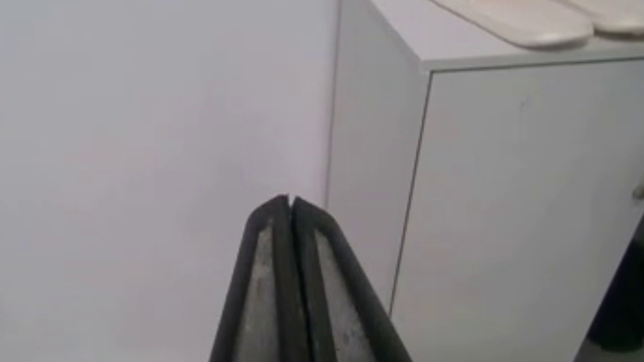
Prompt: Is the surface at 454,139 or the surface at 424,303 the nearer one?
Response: the surface at 454,139

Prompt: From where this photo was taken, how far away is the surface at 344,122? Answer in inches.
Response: 26 in

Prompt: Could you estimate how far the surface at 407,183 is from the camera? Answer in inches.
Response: 19 in

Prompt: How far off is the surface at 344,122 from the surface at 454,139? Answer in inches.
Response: 8 in

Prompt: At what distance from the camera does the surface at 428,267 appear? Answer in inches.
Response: 21 in

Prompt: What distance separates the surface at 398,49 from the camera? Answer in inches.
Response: 19 in

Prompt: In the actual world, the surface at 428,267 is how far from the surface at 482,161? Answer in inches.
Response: 4 in

